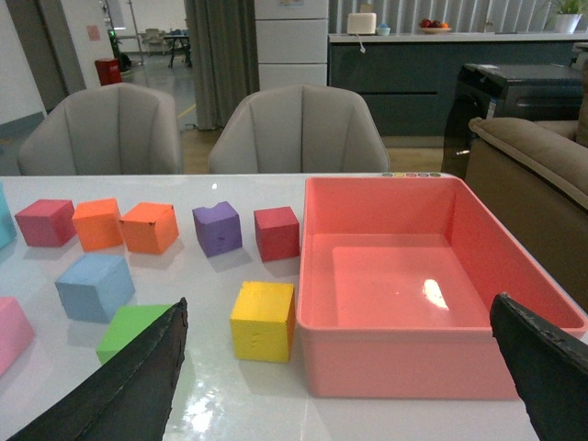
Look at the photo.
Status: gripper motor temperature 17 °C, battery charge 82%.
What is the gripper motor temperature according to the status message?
The gripper motor temperature is 17 °C.
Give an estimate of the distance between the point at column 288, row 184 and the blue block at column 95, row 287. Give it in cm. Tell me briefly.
I'd say 48 centimetres.
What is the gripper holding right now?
The gripper doesn't appear to be holding anything.
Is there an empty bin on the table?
Yes, there is.
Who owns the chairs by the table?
The photo can't tell me that.
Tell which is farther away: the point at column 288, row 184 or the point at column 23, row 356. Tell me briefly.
It would be the point at column 288, row 184.
